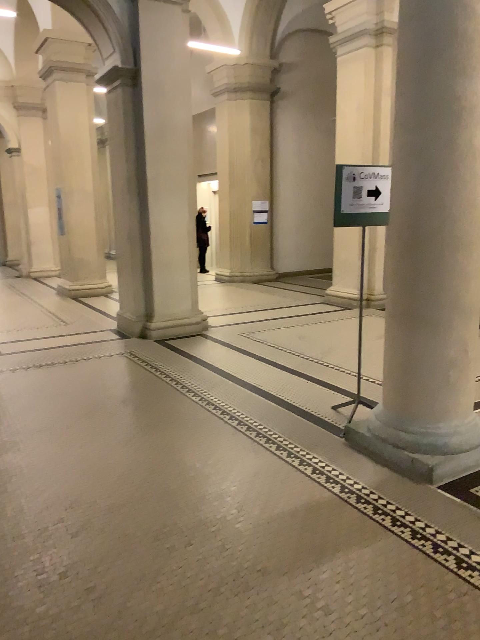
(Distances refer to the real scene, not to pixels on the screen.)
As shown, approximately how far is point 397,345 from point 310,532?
126cm

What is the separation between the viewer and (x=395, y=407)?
3297mm

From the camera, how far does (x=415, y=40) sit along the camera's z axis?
9.54ft

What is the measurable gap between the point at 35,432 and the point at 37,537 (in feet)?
4.36

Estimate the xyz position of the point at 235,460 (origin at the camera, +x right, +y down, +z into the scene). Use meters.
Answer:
(-0.02, 0.92, 3.31)

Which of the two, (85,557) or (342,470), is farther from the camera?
(342,470)

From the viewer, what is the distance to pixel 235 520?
2664 millimetres

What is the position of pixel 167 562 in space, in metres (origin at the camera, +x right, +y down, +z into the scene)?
(-0.32, 1.10, 2.34)

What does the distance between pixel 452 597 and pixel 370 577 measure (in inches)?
12.7

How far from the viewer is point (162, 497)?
2877 millimetres

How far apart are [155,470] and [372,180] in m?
2.34

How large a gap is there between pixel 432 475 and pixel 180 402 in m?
2.08

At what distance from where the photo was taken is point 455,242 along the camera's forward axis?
2.91 meters

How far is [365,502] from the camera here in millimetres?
2795

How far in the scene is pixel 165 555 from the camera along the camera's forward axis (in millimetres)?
2395

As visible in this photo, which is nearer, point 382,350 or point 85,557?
point 85,557

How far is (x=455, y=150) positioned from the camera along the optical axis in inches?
111

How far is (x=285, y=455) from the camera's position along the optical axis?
337 cm

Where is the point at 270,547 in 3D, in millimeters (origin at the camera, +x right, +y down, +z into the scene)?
(143, 1080, 2445)

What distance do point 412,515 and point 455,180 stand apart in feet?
5.77
